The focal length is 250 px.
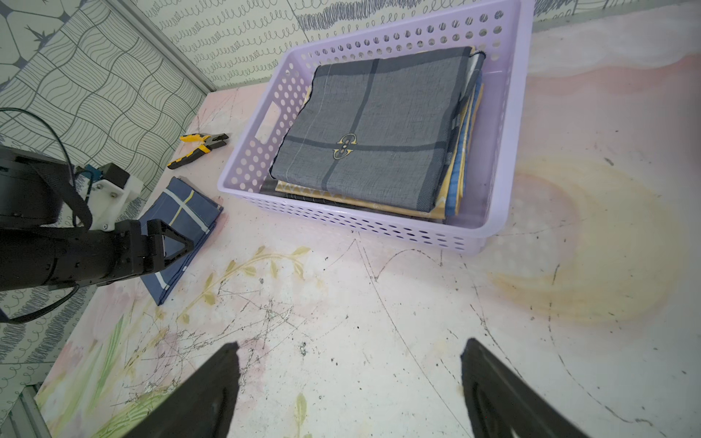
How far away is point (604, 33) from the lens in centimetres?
28.7

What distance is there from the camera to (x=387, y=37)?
0.339 metres

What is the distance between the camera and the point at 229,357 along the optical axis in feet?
0.287

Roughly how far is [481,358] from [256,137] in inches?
16.56

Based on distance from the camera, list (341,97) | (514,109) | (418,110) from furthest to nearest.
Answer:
(341,97) → (418,110) → (514,109)

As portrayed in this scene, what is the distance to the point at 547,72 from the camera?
0.296m

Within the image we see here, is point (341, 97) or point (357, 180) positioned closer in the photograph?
point (357, 180)

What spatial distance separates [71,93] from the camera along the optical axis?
49.0cm

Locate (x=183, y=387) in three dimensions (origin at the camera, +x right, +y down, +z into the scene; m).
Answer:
(-0.046, 0.045, 0.068)

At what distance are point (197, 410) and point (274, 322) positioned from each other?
0.859ft

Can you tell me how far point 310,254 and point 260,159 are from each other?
16.5 centimetres

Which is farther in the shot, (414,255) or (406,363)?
(414,255)

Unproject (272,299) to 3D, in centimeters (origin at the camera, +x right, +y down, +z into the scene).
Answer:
(-10.1, 10.5, 33.0)

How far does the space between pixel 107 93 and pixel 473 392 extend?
2.575ft

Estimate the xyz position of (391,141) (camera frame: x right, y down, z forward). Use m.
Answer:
(0.052, -0.080, 0.283)

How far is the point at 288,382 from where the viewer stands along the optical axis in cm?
27.7

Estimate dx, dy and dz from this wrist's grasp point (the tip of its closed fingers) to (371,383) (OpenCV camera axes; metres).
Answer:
(0.024, 0.105, 0.148)

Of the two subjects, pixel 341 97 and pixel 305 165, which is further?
pixel 341 97

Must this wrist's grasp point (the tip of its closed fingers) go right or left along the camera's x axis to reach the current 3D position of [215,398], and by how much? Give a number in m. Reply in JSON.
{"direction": "left", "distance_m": 0.044}

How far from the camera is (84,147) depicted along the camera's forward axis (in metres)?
0.515

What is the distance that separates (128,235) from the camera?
311mm

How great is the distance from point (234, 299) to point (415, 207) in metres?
0.286

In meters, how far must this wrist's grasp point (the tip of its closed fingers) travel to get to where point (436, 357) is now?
0.175

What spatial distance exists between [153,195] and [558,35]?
0.795 m

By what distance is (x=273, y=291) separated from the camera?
1.096 ft

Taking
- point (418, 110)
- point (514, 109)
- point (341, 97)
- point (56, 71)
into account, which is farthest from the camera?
point (56, 71)

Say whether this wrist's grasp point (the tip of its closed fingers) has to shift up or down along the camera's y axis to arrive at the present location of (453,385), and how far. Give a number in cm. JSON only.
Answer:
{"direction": "down", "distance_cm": 9.0}
